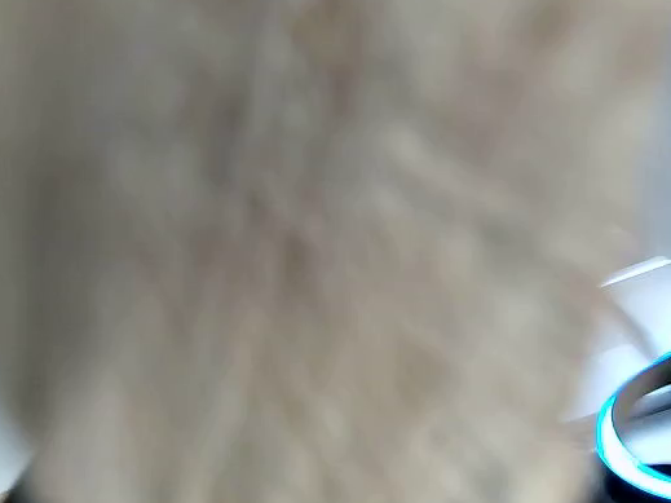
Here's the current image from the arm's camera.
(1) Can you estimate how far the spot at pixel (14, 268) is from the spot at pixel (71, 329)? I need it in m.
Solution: 0.024 metres
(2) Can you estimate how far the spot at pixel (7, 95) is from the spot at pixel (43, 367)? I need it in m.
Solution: 0.080 metres
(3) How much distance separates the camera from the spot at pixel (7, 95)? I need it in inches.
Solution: 4.0 inches
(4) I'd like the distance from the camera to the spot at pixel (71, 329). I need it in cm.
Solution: 12.2 centimetres
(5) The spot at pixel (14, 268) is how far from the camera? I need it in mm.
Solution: 111 millimetres
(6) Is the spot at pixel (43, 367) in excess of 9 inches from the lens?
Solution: No
